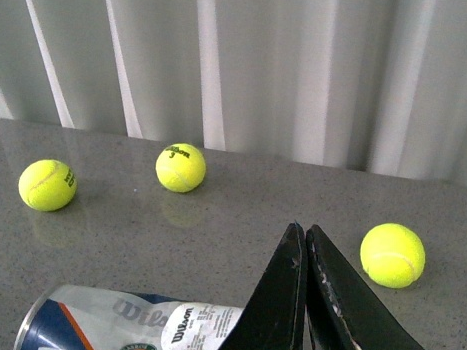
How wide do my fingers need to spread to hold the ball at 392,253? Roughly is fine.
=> That'd be about 0.07 m.
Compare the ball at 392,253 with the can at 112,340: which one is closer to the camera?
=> It's the can.
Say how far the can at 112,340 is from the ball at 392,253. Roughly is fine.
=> About 0.28 m, straight-line.
